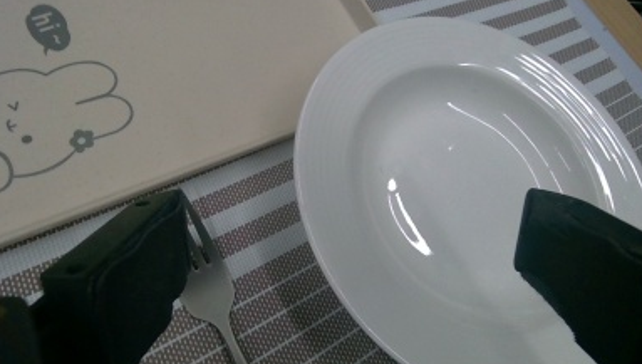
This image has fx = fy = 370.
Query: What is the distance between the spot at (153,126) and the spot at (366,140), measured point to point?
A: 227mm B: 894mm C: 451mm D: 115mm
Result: D
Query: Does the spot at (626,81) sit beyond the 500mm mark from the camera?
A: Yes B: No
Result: B
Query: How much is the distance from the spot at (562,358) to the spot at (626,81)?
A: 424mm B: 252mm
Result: B
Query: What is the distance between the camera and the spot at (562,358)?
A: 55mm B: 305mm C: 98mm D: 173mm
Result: D
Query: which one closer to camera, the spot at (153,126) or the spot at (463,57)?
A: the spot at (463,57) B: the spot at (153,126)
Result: B
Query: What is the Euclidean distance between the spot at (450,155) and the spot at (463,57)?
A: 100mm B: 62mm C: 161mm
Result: B
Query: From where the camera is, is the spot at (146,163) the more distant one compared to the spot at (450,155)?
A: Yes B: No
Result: B
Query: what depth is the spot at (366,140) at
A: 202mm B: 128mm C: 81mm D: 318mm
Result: A
